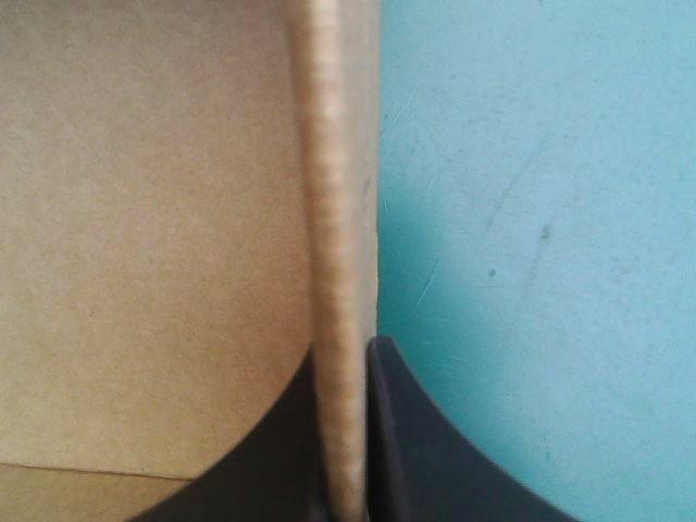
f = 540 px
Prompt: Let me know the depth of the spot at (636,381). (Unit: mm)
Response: approximately 294 millimetres

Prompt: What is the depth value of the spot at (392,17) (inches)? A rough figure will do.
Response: approximately 13 inches

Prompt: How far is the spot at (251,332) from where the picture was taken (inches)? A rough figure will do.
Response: approximately 7 inches

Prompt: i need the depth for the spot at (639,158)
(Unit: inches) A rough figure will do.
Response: approximately 12 inches

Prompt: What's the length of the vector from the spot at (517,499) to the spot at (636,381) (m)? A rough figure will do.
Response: approximately 0.27 metres

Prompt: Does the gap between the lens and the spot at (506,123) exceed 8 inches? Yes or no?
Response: yes

